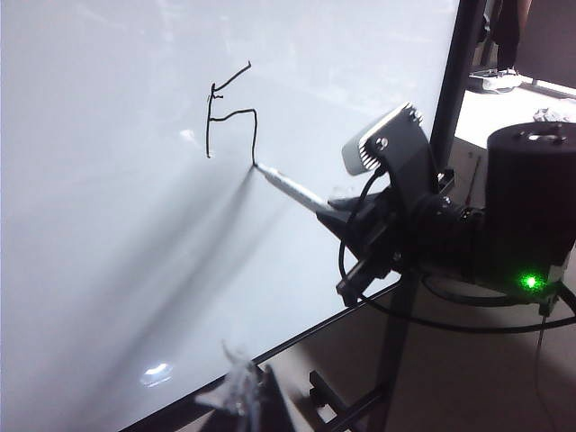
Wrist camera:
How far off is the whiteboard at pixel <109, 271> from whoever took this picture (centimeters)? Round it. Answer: ~41 centimeters
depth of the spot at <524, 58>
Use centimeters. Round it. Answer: ~170 centimeters
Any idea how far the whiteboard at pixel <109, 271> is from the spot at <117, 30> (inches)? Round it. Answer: ~9 inches
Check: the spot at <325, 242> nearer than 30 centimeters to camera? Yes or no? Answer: no
